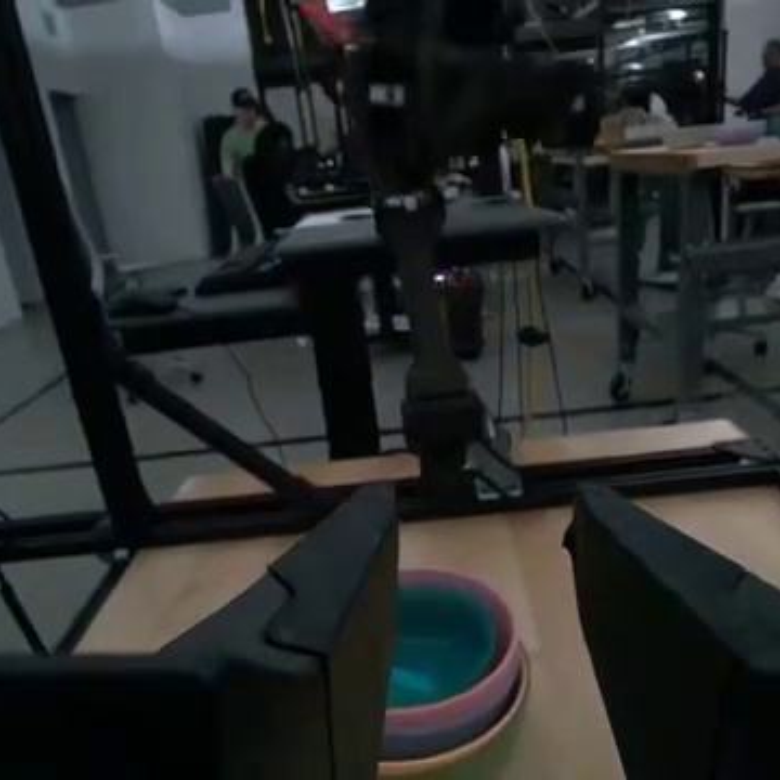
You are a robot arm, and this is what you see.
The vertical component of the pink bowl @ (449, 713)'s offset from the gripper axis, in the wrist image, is 10.2 in down.
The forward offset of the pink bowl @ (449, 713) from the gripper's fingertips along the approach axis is 8.6 in.
